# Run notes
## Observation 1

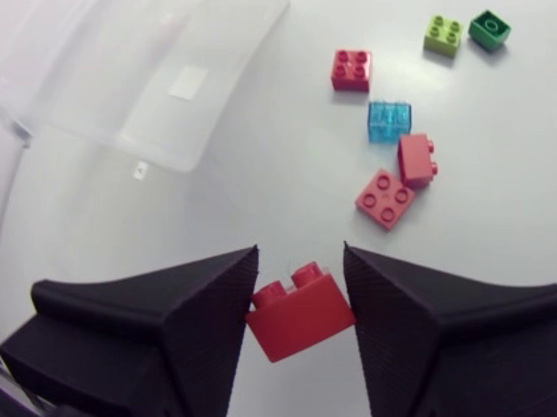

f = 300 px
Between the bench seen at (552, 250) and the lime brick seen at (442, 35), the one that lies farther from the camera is the lime brick.
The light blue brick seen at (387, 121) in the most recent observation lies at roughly 193 mm from the camera.
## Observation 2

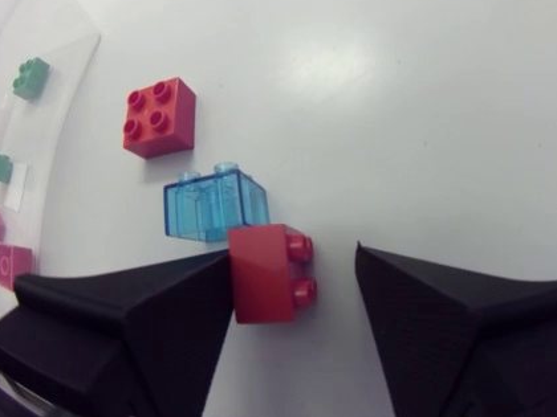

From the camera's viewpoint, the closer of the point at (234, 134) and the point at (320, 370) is the point at (320, 370).
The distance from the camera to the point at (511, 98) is 106 mm.
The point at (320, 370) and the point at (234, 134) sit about 112 mm from each other.
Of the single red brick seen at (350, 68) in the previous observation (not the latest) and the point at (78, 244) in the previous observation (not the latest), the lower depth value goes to the single red brick seen at (350, 68) in the previous observation (not the latest).
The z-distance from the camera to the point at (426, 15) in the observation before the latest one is 227 mm.
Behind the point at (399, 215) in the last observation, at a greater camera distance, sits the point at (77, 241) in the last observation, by 40 mm.
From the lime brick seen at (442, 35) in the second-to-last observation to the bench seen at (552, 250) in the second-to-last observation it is 206 mm.
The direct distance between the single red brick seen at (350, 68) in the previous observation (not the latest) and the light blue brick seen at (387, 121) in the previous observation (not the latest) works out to 63 mm.
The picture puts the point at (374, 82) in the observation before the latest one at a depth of 232 mm.
